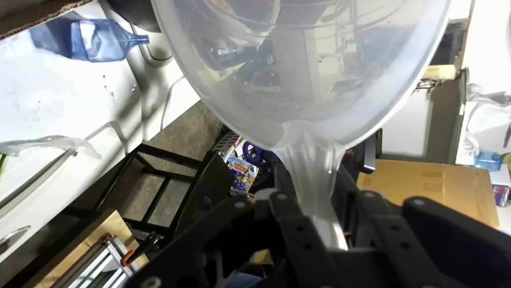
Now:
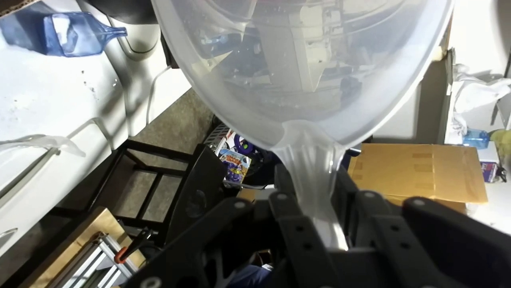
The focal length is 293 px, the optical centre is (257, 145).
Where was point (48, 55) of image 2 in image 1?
[72, 59]
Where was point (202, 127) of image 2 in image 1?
[211, 134]
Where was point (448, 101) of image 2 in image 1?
[461, 121]
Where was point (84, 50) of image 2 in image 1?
[106, 55]
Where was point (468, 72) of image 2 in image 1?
[481, 92]
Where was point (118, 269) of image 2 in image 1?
[123, 271]
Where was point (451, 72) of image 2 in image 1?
[464, 91]
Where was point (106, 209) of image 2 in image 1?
[116, 211]
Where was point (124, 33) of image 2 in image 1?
[146, 41]
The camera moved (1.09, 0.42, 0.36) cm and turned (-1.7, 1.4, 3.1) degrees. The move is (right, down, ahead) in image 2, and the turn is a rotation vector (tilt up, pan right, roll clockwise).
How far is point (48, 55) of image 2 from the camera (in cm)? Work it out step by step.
In image 1: (72, 59)
Lens distortion: small
Corrected for the turn = (72, 59) rotated by (1.7, -1.4, -3.1) degrees = (55, 59)
Parallax in x = 55 - 48 = 7 px, too small to triangulate
Depth by eye: about 46.8 cm
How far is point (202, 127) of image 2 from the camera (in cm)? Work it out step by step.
In image 1: (211, 134)
Lens distortion: small
Corrected for the turn = (211, 134) rotated by (1.7, -1.4, -3.1) degrees = (203, 128)
Parallax in x = 203 - 202 = 1 px, too small to triangulate
Depth by eye: about 218.8 cm
